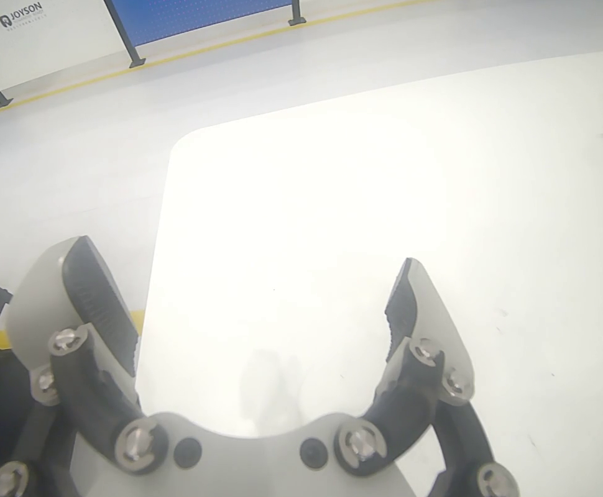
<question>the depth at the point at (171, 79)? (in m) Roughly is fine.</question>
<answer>Its depth is about 1.98 m.</answer>
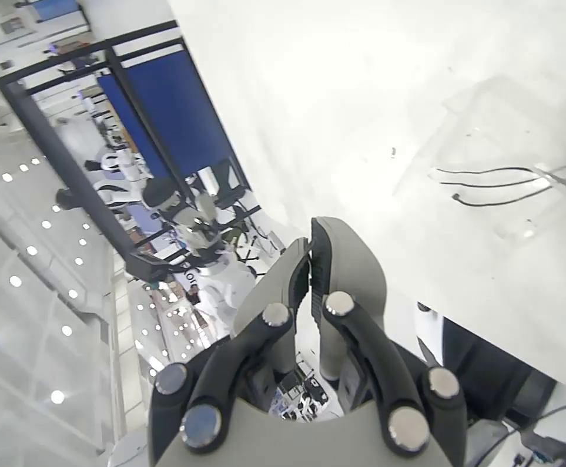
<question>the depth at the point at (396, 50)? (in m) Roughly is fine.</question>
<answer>Its depth is about 0.20 m.</answer>
